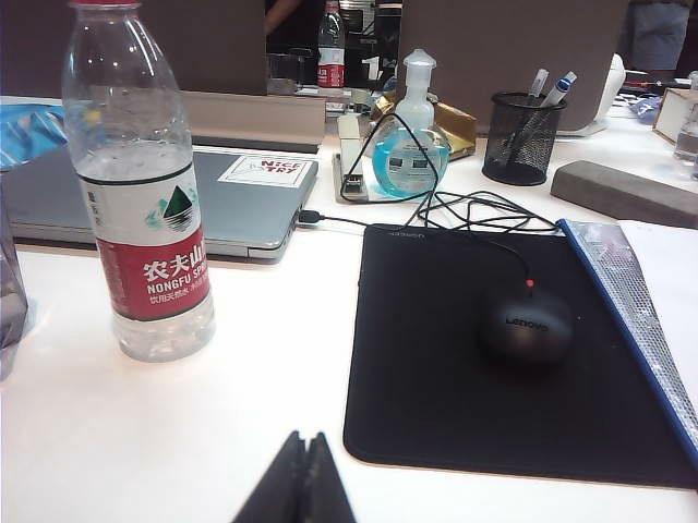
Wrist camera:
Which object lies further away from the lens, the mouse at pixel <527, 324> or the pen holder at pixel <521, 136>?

pen holder

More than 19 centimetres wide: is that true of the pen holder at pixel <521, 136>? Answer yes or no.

No.

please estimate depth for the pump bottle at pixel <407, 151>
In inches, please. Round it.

22

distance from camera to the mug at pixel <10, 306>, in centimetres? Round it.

33

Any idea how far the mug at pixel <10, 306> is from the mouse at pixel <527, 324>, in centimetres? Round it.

34

